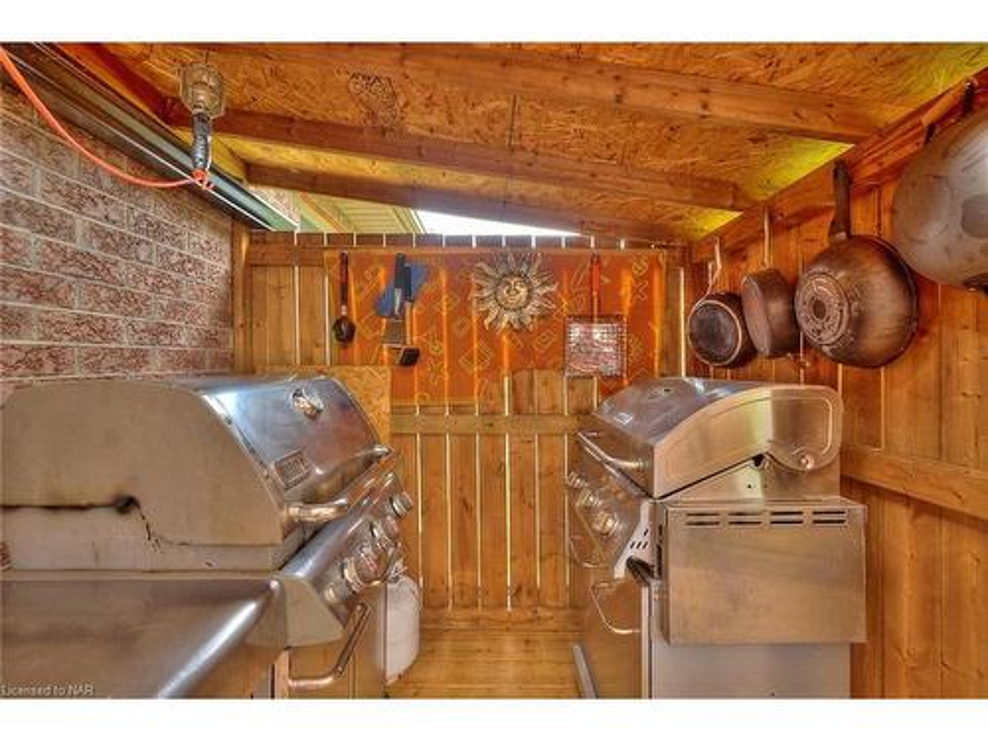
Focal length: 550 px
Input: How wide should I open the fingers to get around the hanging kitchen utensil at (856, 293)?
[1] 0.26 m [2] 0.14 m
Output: 1
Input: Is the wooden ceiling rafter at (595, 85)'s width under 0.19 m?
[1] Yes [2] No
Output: 1
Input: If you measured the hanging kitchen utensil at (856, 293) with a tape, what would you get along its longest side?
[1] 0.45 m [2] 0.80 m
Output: 1
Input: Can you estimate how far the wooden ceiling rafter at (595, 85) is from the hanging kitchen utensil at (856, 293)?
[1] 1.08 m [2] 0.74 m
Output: 2
